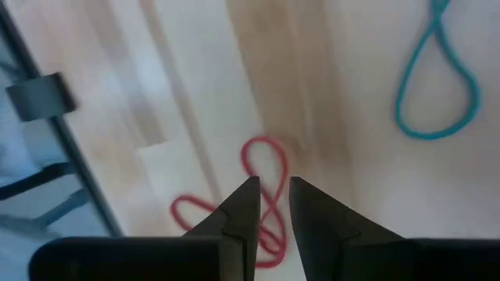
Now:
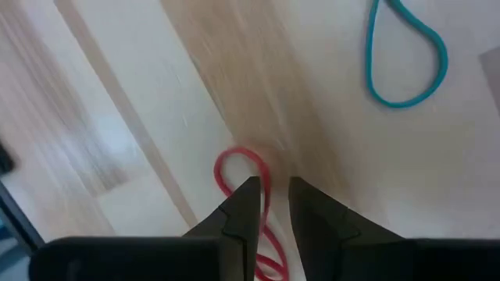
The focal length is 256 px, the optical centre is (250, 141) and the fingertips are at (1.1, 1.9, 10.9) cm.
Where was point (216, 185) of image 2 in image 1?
[239, 162]
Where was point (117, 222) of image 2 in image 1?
[153, 176]
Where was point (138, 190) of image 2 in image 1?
[173, 152]
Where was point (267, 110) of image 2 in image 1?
[297, 111]
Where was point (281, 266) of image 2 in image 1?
[281, 239]
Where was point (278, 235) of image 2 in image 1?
[282, 215]
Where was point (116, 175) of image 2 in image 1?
[156, 132]
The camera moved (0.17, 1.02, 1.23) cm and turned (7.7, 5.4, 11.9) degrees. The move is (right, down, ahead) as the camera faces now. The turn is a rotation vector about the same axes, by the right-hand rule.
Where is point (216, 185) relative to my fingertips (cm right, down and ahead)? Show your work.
In image 1: (239, 162)
Lens distortion: small
Without the rotation = (239, 162) rotated by (-7.7, -5.4, -11.9) degrees = (223, 202)
Shift in y = 202 − 185 = 17 px
Pixels from centre = 202 − 141 = 61 px
Depth = (focal length × move down − pixels from centre × move ahead) / shift = (256 × 1.02 − 61 × 1.23) / 17 = (261.12 − 75.03) / 17 = 186.09 / 17 = 10.9 cm
Right of the camera = (x − centre x) × depth / focal length = (216 − 250) × 10.9 / 256 = -1.4 cm
Down from the camera = (y − centre y) × depth / focal length = (185 − 141) × 10.9 / 256 = 1.9 cm
Offset = (right, down, depth) − fingertips = (-1.4, 1.9, 10.9) − (1.1, 1.9, 10.9) = (-2.5, 0.0, 0.0) cm
Would the fingertips close on that exact spot? maybe
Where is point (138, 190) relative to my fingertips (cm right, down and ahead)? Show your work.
In image 1: (173, 152)
Lens distortion: small
Without the rotation = (173, 152) rotated by (-7.7, -5.4, -11.9) degrees = (152, 207)
Shift in y = 207 − 190 = 17 px
Pixels from centre = 207 − 141 = 66 px
Depth = (focal length × move down − pixels from centre × move ahead) / shift = (256 × 1.02 − 66 × 1.23) / 17 = (261.12 − 81.18) / 17 = 179.94 / 17 = 10.6 cm
Right of the camera = (x − centre x) × depth / focal length = (138 − 250) × 10.6 / 256 = -4.6 cm
Down from the camera = (y − centre y) × depth / focal length = (190 − 141) × 10.6 / 256 = 2.0 cm
Offset = (right, down, depth) − fingertips = (-4.6, 2.0, 10.6) − (1.1, 1.9, 10.9) = (-5.7, 0.1, -0.3) cm
Would the fingertips close on that exact spot? no
